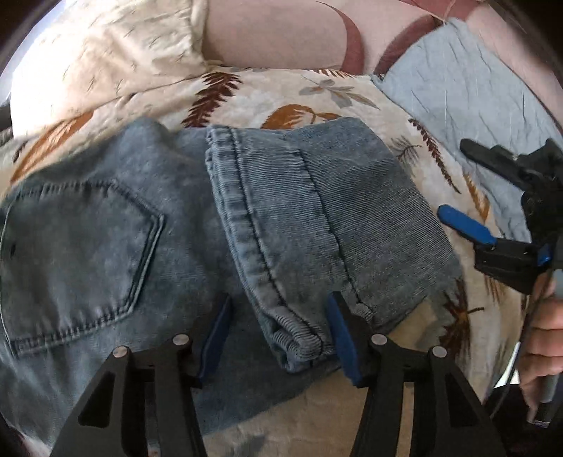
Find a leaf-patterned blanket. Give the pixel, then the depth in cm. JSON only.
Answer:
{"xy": [289, 94], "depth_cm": 26.0}

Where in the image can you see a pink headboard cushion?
[274,35]

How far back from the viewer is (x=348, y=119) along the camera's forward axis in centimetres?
18.6

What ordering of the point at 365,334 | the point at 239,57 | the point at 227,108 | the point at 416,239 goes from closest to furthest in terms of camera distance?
1. the point at 365,334
2. the point at 416,239
3. the point at 227,108
4. the point at 239,57

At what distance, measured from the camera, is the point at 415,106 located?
34.8cm

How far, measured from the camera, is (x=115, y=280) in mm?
90

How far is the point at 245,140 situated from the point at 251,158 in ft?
0.055

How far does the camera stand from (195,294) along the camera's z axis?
103mm

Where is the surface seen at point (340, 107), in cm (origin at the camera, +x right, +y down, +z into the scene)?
(9.4, -20.3, 27.1)

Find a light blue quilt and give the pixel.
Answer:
(468, 81)

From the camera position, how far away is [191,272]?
10.7 centimetres

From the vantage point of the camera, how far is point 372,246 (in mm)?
134

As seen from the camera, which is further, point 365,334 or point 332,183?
point 332,183

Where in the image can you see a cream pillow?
(105, 56)

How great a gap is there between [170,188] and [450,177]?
0.400 m

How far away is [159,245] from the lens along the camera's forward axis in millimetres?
107

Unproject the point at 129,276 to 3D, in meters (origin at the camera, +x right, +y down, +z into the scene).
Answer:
(-0.078, 0.018, 0.094)

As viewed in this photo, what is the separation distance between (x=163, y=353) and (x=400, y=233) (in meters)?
0.162

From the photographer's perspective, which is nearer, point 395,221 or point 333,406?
point 333,406

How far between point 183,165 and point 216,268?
0.257ft

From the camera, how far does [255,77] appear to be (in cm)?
28.0
